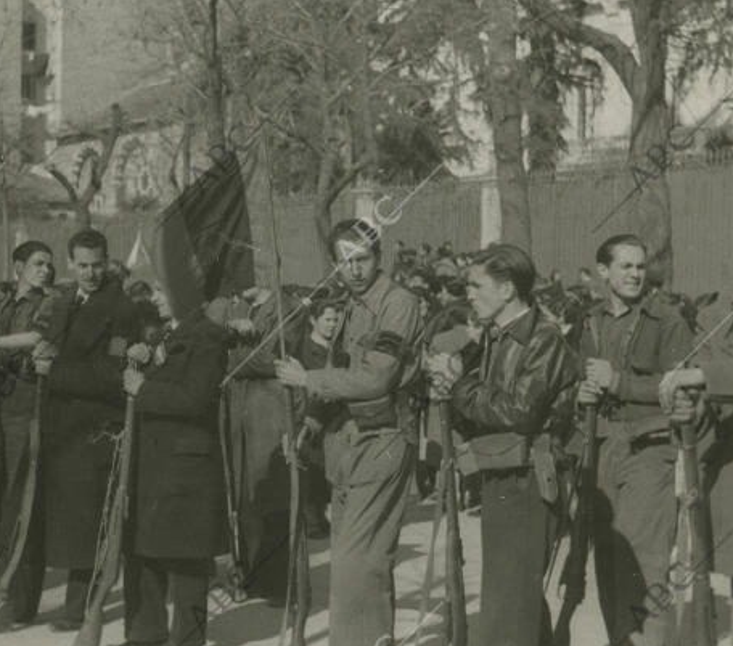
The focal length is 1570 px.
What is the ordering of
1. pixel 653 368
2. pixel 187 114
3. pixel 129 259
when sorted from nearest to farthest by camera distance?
pixel 653 368, pixel 129 259, pixel 187 114

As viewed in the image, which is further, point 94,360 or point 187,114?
point 187,114

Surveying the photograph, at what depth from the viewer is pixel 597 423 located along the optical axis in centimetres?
622

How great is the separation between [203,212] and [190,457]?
1064mm

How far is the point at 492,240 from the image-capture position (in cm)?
941

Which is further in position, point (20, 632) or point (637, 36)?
point (637, 36)

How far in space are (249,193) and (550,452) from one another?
85.6 inches

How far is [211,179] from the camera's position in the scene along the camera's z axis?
21.2 feet

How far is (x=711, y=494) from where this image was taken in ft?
16.6

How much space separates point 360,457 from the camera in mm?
5813

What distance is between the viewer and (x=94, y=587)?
23.4 ft

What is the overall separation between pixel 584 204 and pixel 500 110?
1154 mm

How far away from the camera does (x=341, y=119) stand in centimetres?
1140

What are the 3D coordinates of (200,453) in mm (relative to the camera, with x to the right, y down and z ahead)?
(-713, 561, 6762)

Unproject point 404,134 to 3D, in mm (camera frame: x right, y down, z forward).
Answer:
(270, -1352, 11214)

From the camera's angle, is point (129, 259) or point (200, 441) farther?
point (129, 259)

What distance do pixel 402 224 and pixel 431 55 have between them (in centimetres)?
126

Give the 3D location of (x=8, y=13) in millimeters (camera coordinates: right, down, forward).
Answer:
(-2695, -2331, 11810)

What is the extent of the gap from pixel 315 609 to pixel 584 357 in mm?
2288

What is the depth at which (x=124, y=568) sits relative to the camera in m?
6.93

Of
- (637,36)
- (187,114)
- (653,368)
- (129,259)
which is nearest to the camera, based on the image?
(653,368)

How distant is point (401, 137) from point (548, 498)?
6.34 meters

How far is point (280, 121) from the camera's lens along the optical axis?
1150 cm
